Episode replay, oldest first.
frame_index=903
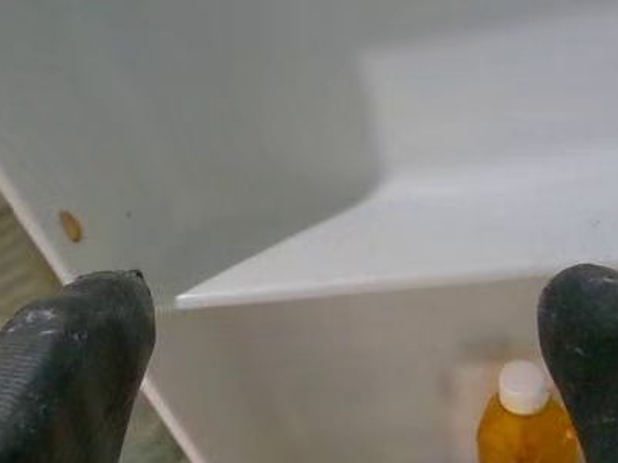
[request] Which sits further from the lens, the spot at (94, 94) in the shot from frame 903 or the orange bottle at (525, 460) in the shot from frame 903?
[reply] The orange bottle at (525, 460) in the shot from frame 903.
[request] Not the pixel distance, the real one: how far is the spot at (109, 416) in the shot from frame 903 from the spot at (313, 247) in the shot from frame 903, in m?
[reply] 0.234m.
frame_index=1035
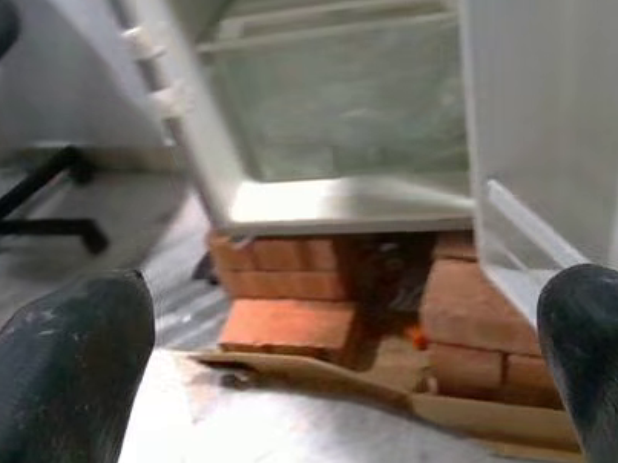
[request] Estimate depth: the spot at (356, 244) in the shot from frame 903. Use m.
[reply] 0.305m.
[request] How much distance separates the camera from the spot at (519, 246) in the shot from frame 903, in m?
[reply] 0.273m.
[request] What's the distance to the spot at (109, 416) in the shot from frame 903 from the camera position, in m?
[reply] 0.081m.
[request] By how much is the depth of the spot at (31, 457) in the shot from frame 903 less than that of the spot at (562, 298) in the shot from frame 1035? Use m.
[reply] 0.029m.
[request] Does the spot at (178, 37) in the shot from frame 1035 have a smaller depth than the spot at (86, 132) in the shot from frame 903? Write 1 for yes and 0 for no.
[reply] 0
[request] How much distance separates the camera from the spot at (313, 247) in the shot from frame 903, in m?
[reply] 0.313m.
